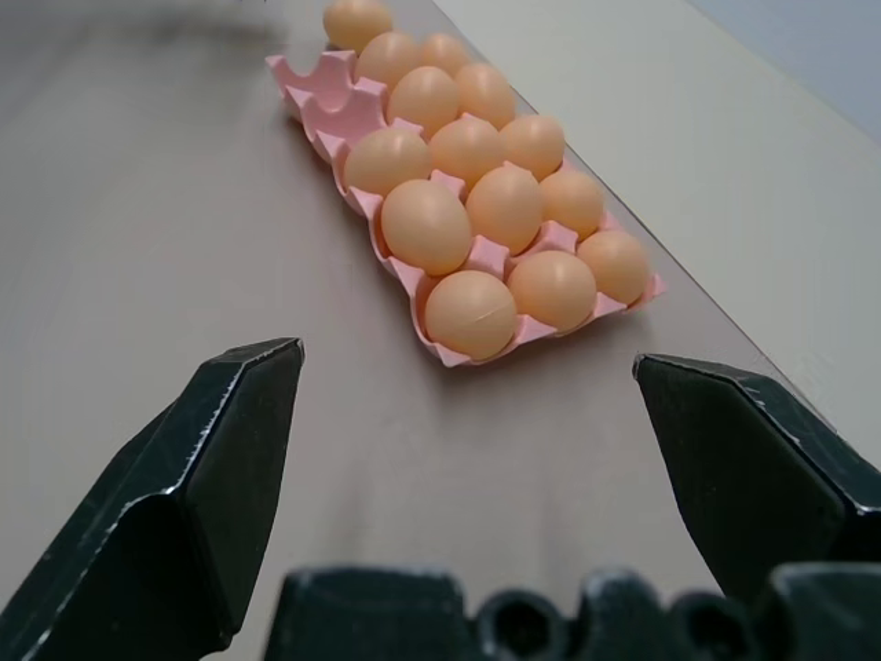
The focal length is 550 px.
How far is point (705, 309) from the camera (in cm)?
32.1
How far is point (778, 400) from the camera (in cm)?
7.0
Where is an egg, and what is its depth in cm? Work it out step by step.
Pixel: (470, 309)
Edges: (430, 293), (513, 332)
Span in the image = sqrt((513 - 430)^2 + (332 - 293)^2) = 92 px
Real span: about 3.9 cm
Distance = focal length * real span / span in the image = 550 * 3.9 / 92 = 23.3 cm
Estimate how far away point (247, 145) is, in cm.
31.4
